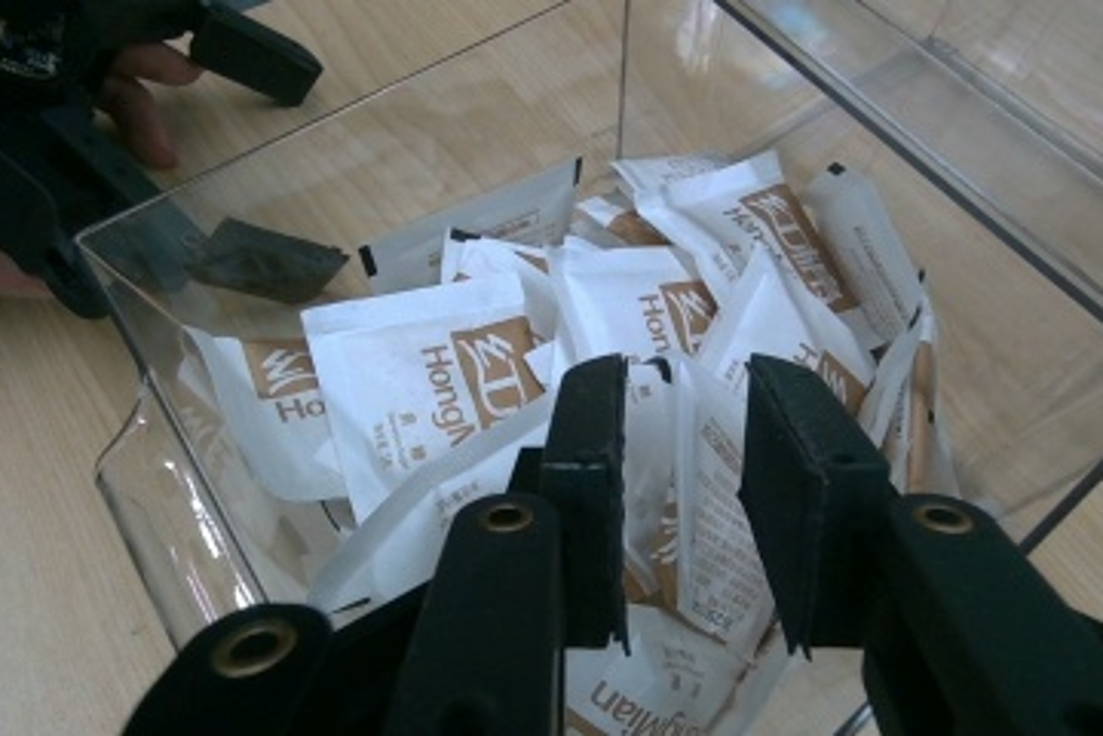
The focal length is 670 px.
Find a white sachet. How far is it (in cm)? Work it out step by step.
Location: (418, 351)
Opposite edges: (328, 417), (526, 365)
Apparent size = √((526 − 328)² + (417 − 365)²) = 205 px
True size ≈ 4.3 cm
Depth = focal length × true size ÷ apparent size = 670 × 4.3 ÷ 205 = 14.1 cm
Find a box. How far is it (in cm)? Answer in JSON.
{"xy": [1058, 130], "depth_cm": 28.1}
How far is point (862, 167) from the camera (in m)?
0.161
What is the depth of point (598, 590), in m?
0.078
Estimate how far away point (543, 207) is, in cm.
19.2
